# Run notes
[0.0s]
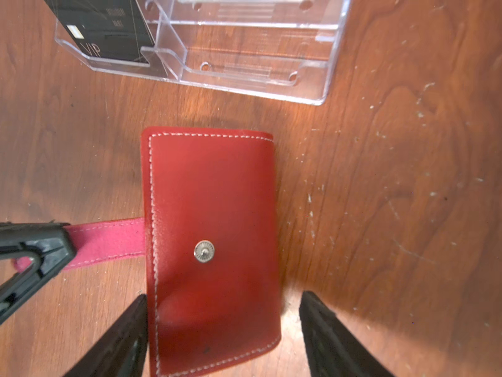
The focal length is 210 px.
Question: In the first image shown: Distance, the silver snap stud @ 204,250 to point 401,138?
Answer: 11.1 centimetres

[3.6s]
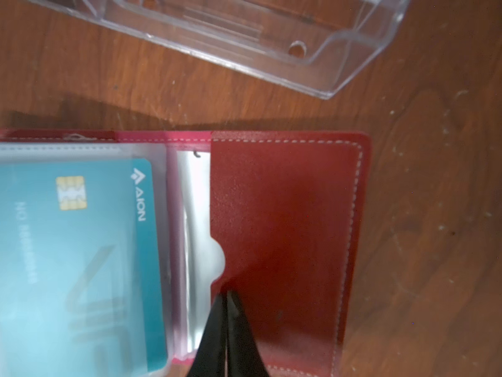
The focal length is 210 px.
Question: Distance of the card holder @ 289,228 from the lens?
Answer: 8.8 centimetres

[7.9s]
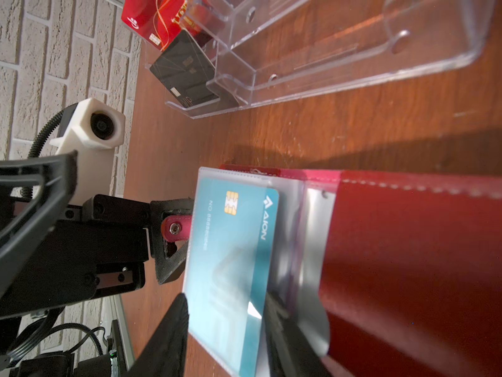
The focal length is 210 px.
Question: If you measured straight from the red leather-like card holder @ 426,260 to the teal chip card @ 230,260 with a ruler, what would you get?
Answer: 6.9 centimetres

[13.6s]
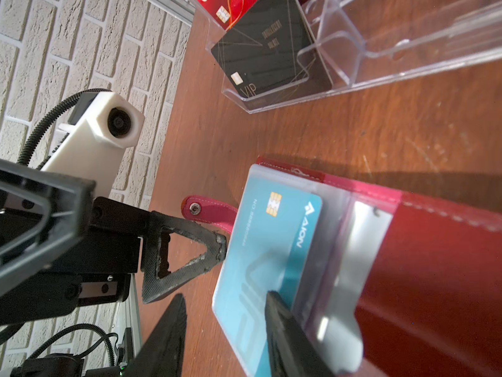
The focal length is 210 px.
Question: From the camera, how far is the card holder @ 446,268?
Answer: 7.0 centimetres

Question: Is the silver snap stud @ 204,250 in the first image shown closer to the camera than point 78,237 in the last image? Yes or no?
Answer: no

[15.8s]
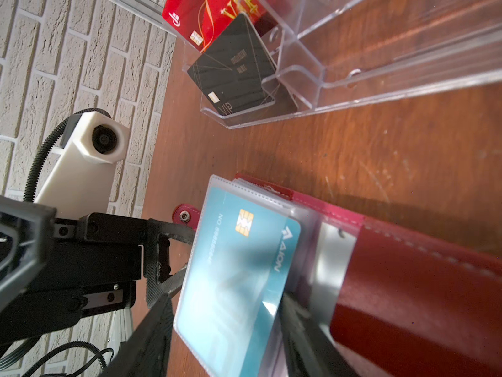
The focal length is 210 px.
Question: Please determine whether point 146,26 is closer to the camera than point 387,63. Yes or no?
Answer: no

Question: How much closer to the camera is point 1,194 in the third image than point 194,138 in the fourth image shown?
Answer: 22.9 centimetres

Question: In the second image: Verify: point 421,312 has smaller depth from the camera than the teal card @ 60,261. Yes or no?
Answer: no

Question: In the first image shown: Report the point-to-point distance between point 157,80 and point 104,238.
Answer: 11.5 centimetres

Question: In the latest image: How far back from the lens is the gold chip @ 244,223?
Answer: 10.5 centimetres

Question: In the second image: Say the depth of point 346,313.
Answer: 10.4 centimetres

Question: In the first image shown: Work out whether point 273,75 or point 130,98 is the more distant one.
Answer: point 130,98

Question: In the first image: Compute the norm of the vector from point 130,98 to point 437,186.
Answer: 20.6 centimetres

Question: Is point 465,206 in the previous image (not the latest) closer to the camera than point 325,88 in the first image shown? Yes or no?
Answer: yes

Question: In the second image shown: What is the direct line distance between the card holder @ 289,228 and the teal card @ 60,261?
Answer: 8.6 centimetres

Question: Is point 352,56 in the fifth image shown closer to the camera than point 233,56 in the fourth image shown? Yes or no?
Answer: yes

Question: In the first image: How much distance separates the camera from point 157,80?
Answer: 15.5 centimetres

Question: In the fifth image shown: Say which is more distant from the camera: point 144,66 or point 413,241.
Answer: point 144,66

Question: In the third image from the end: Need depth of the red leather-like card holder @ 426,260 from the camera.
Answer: 6.8 centimetres

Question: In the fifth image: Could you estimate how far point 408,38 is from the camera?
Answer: 8.6 centimetres

